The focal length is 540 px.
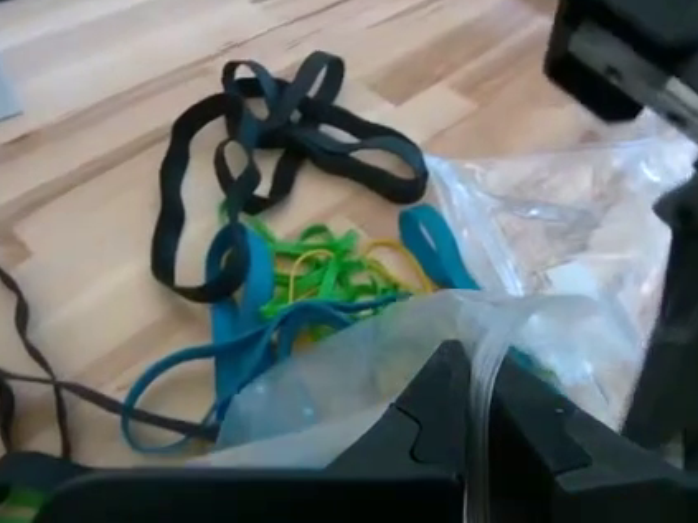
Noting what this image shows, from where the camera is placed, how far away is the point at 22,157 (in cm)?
34.6

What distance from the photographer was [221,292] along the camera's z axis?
0.28 metres

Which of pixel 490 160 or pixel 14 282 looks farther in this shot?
pixel 490 160

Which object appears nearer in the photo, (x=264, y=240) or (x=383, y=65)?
(x=264, y=240)

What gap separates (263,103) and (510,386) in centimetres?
34.4

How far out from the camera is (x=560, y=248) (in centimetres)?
33.6

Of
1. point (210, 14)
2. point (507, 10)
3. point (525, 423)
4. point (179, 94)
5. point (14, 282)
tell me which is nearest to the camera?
point (525, 423)

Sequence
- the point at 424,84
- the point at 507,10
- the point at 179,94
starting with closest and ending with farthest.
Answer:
the point at 179,94, the point at 424,84, the point at 507,10

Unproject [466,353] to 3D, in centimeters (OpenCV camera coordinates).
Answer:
(2.1, 1.7, 9.4)

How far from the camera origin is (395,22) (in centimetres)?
48.7

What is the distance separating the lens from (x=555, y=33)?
13.4 cm

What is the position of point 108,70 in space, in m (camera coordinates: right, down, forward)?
(-0.173, -0.138, 0.406)

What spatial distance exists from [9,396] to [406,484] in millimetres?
271

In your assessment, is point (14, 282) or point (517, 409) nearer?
point (517, 409)

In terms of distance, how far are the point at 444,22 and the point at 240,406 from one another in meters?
0.41

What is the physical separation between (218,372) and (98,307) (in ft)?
0.25

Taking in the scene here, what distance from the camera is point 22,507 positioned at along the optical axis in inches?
8.82

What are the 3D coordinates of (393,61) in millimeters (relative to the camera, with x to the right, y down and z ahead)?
(38, -167, 448)

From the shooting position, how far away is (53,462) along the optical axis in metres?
0.22

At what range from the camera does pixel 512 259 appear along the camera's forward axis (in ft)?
1.07

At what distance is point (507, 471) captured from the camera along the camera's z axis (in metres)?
0.07

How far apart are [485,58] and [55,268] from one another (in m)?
0.37

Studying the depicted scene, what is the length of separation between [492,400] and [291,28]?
1.473 feet
